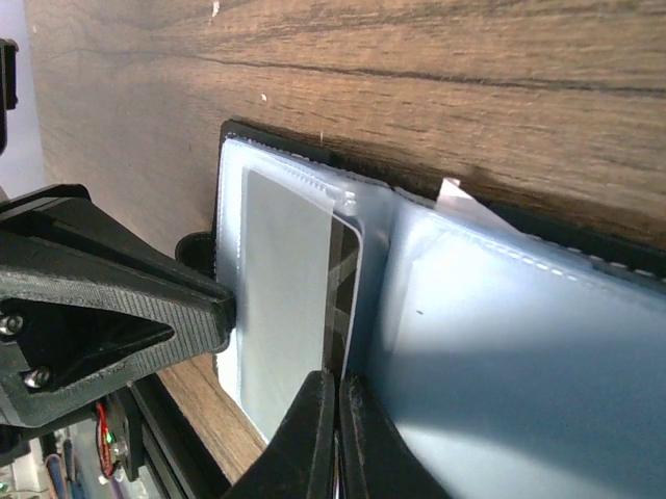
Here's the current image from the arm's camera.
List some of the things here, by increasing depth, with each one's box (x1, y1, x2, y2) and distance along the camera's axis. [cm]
clear plastic card holder: [368, 200, 666, 499]; 6.8 cm
clear plastic card holder: [216, 139, 392, 439]; 10.8 cm

